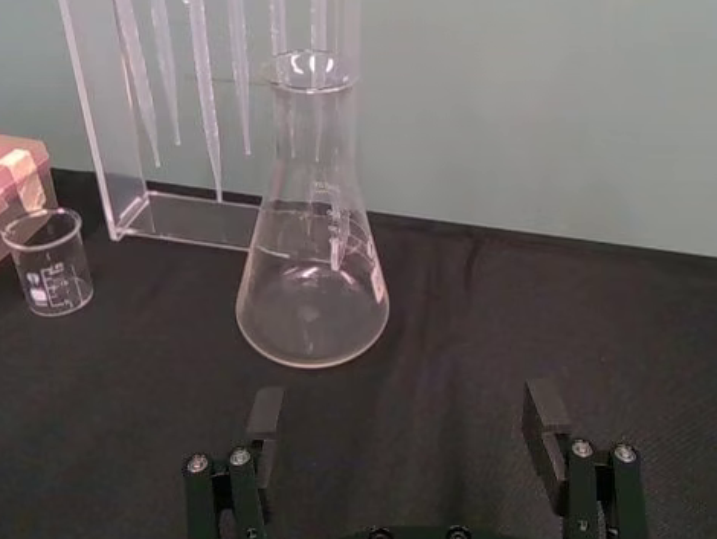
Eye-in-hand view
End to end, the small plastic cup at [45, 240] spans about 61mm.
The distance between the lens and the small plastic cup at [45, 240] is 340mm.
